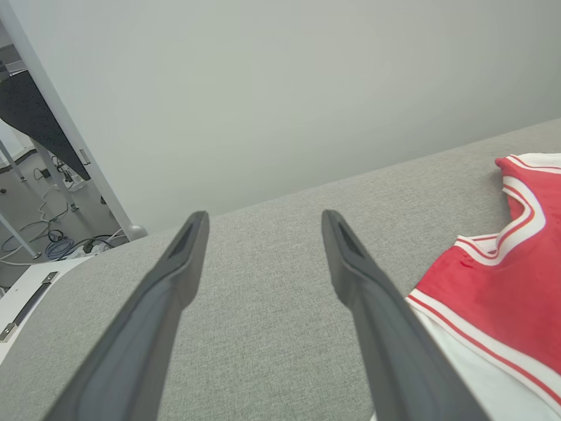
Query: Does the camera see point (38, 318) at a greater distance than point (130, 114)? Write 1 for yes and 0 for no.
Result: 0
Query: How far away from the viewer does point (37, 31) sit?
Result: 42.6 cm
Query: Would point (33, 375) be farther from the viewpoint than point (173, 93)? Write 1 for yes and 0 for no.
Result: 0
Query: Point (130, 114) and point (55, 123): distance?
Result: 75.6 cm
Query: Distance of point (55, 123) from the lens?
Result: 100.4 cm
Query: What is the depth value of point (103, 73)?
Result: 48.6 cm
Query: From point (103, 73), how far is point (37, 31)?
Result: 12.0 cm
